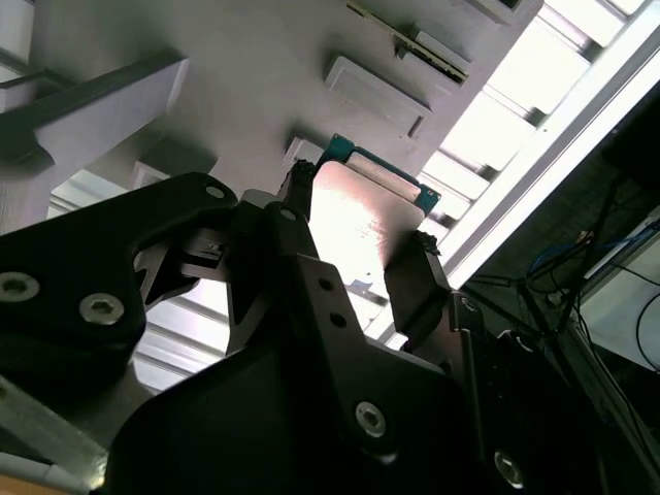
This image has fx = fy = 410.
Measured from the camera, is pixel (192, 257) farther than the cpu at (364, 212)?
no
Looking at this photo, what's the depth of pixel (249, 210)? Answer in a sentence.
It's roughly 0.112 meters from the lens.
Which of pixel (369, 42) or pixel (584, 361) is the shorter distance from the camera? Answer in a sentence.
Pixel (369, 42) is closer to the camera.
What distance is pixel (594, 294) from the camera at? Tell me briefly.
Looks like 1.174 meters.
